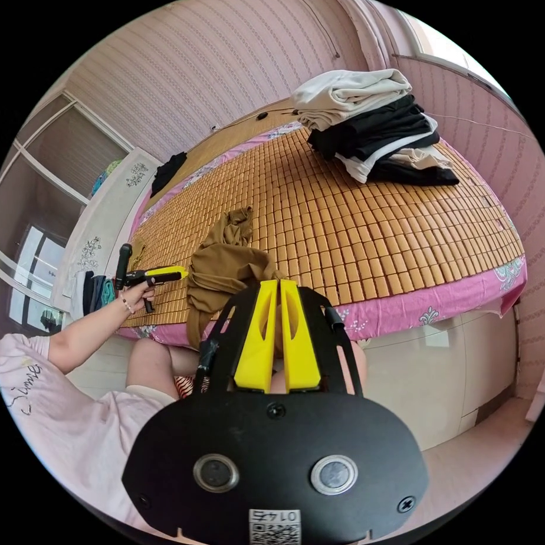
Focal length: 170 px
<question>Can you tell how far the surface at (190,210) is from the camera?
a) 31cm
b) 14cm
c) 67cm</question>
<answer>c</answer>
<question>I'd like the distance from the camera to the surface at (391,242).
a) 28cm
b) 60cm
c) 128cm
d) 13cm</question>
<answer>a</answer>
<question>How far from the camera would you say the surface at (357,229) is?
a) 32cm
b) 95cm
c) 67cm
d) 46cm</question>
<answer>a</answer>
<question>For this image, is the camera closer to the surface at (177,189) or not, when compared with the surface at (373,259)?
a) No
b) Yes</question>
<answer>a</answer>
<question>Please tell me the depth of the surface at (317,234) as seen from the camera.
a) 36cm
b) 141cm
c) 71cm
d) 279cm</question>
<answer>a</answer>
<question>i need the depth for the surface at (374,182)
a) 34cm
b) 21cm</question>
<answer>a</answer>
